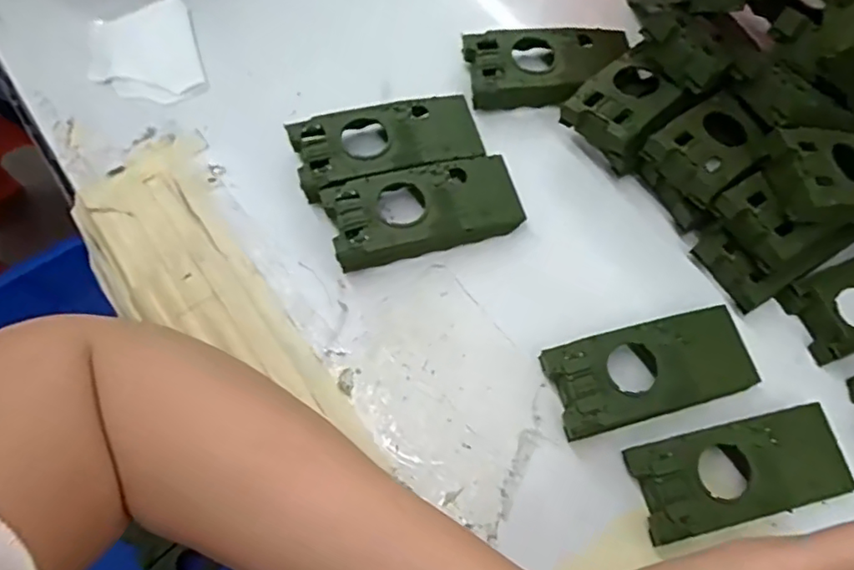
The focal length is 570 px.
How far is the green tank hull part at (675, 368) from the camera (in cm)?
28.8
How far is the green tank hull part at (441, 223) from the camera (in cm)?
31.3
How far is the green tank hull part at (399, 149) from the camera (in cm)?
32.4
